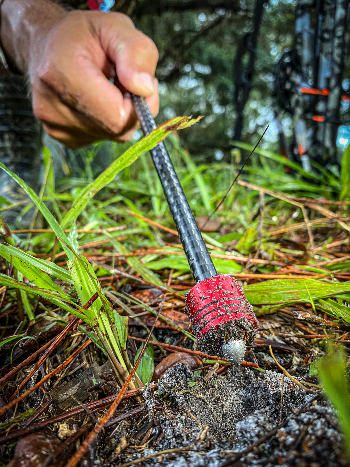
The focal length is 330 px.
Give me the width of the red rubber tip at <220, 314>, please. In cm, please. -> 2.2 cm.
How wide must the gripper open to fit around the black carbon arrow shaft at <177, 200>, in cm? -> 0.9 cm.
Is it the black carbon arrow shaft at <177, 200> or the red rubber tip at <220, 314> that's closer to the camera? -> The red rubber tip.
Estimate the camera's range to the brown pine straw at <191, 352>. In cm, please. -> 13.7 cm.
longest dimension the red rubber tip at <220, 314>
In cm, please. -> 3.1 cm.
